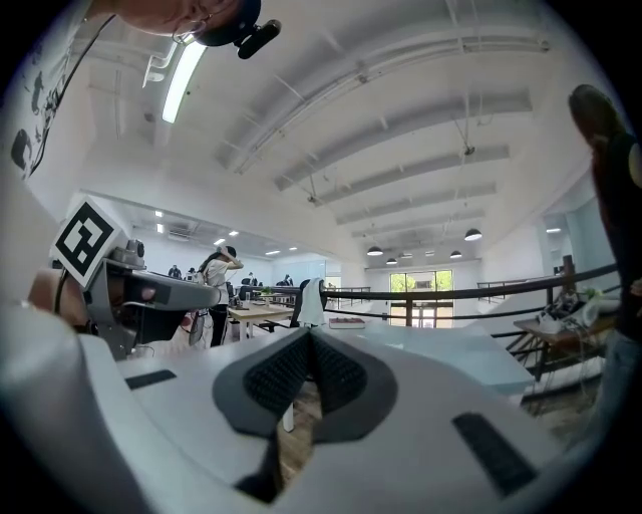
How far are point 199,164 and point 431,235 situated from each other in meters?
8.80

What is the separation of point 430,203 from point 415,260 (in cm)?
313.4

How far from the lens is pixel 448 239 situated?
592.0 cm

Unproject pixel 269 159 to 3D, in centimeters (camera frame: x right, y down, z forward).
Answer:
(-108.3, -223.9, 308.0)

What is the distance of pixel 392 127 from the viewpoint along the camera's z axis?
2205 mm

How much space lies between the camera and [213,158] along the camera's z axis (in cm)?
272.0

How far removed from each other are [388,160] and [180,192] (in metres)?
4.79

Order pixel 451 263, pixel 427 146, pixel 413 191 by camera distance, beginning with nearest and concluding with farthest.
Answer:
pixel 427 146 < pixel 413 191 < pixel 451 263

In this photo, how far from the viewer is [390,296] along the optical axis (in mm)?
1411

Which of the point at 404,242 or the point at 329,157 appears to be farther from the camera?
the point at 404,242

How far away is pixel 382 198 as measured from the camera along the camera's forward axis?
482.3 centimetres

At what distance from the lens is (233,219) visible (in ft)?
10.44

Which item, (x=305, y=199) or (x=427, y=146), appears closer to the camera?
(x=427, y=146)

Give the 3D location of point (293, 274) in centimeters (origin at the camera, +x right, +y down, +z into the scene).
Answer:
(-102.2, 83.4, 669.0)

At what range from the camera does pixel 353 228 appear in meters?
6.92

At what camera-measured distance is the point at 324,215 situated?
582.2 centimetres

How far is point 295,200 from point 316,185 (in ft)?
2.82

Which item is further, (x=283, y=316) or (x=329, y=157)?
(x=329, y=157)

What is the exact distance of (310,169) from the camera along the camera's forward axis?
11.160 ft

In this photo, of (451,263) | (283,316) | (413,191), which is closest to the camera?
(283,316)

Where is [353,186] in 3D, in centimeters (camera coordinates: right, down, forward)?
(114.9, -214.8, 435.7)

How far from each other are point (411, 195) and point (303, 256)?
4941 millimetres

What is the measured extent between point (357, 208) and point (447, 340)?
5.47 m
